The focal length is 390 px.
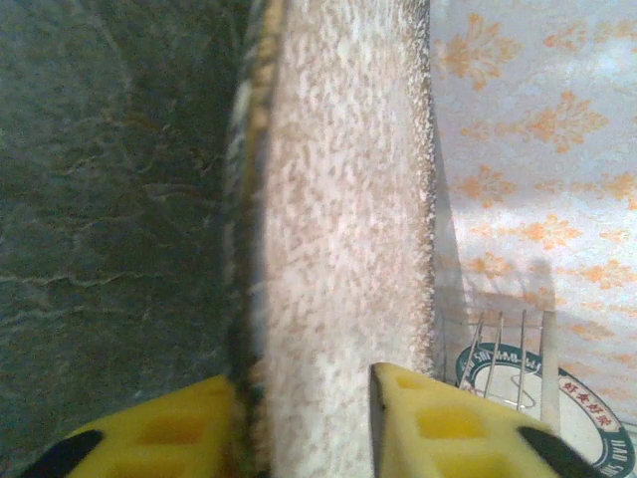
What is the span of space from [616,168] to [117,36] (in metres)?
0.383

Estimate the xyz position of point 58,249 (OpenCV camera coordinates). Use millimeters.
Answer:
(-52, 2, 79)

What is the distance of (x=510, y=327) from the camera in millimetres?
532

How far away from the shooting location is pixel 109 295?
0.294 feet

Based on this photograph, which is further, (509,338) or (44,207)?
(509,338)

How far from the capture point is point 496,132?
0.337 meters

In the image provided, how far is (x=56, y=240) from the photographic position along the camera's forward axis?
0.079 m

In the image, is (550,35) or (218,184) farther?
(550,35)

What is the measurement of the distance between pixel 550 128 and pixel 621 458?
33.0cm

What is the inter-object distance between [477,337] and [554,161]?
0.258 m

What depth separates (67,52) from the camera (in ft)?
0.254

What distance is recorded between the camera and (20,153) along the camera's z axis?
7.2cm

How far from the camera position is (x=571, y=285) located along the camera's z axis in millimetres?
470

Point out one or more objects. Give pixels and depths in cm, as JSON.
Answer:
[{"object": "green-lettered plate", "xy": [587, 398], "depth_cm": 44.7}]

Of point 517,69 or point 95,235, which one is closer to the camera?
point 95,235

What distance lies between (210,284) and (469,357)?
43.1 centimetres

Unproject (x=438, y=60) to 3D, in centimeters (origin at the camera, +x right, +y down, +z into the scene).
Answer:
(9.7, -14.0, 30.2)

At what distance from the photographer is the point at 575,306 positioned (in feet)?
1.640
